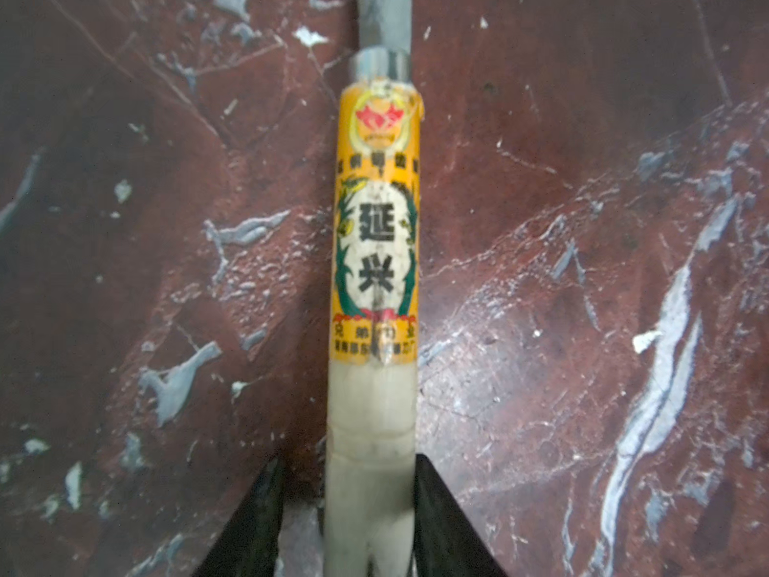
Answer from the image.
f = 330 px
Are the gripper and the labelled sickle at <377, 234> aligned to within 1.7 inches? (Y/N)
N

